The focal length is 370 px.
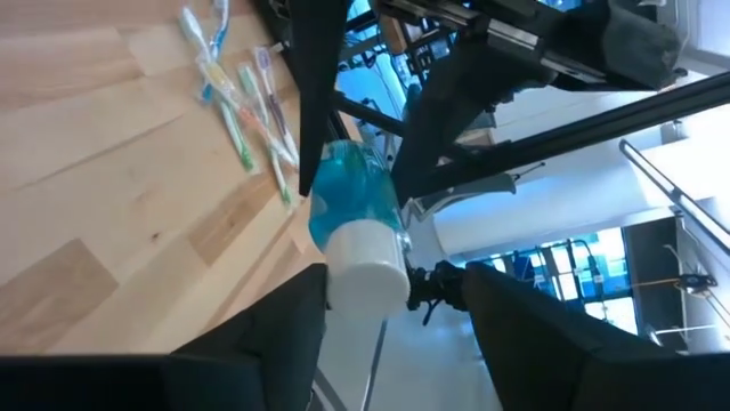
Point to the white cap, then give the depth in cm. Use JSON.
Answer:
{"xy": [365, 270], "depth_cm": 9.6}

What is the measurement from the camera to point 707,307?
430.8cm

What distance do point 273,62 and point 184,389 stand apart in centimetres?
60.0

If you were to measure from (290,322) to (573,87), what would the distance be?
15.4 centimetres

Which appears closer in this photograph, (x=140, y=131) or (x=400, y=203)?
(x=400, y=203)

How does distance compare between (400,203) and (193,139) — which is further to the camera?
(193,139)

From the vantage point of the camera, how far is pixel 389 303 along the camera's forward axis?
101mm

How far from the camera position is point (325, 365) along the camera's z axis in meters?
1.956

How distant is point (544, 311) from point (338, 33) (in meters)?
0.101

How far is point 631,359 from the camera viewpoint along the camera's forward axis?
0.053m

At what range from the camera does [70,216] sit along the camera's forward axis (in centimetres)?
25.4

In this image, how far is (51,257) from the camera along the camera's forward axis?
23.8 centimetres

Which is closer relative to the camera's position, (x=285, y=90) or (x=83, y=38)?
(x=83, y=38)

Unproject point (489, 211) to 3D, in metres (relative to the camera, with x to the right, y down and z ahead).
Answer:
(1.545, 0.032, 4.655)

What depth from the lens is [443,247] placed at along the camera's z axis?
16.543ft

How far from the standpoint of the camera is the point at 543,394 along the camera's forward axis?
0.069 m

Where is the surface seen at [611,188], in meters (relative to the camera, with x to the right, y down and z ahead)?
(2.791, -0.231, 4.181)

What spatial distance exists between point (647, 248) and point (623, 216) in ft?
2.204
